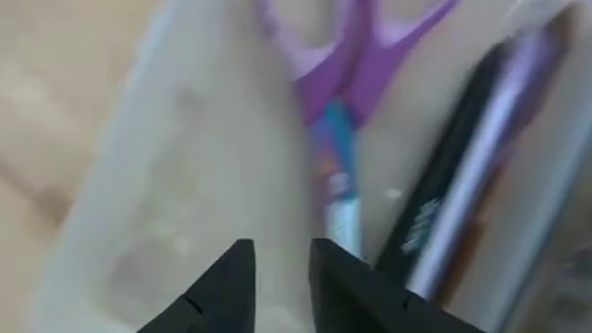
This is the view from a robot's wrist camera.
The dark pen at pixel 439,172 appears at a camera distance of 0.16 meters.
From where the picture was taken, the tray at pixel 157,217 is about 0.17 meters away.
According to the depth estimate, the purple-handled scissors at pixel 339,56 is 0.16 meters from the camera.
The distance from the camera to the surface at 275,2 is 0.18 meters.
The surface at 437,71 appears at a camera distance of 0.17 meters.
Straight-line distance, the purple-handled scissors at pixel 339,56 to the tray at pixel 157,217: 0.09 meters.
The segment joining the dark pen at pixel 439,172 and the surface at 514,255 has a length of 0.04 meters.
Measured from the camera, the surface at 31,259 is 0.17 meters away.
